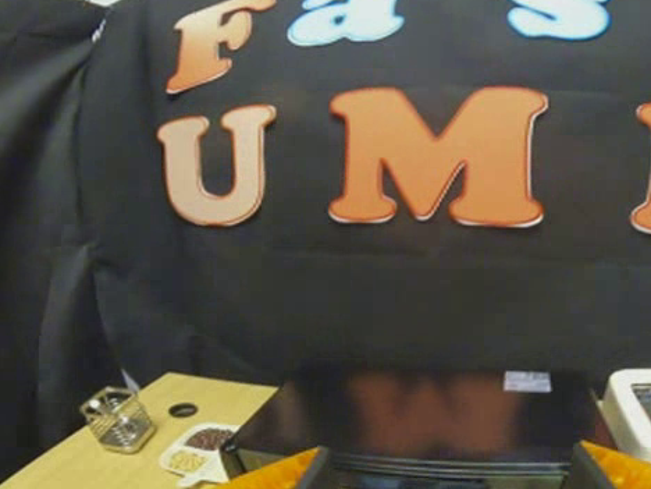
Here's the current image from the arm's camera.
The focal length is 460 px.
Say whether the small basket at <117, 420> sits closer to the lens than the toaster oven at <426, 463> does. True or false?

False

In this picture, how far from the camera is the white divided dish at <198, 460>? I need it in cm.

62 centimetres

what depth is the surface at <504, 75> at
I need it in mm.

726 millimetres

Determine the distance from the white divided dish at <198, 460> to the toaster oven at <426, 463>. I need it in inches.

17 inches

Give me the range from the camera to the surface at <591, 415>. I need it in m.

0.38 metres

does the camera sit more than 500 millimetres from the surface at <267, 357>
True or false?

True

